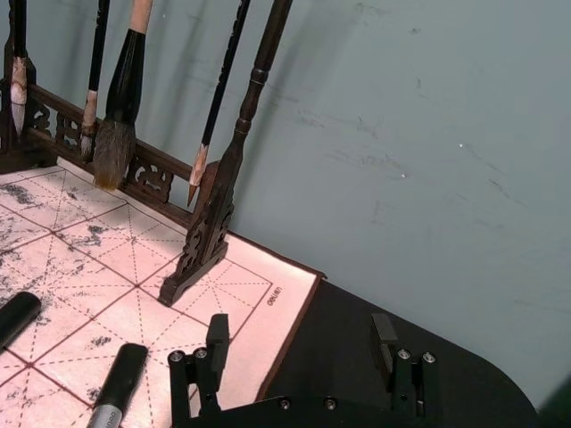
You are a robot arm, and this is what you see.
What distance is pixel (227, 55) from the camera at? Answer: about 26.0 cm
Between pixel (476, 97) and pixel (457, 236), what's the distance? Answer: about 15.1 cm
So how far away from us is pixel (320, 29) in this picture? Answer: about 36.1 cm
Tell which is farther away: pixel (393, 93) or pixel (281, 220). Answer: pixel (281, 220)
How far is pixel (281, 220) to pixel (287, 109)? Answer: about 13.6 cm
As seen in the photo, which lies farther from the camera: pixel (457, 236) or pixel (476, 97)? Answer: pixel (457, 236)
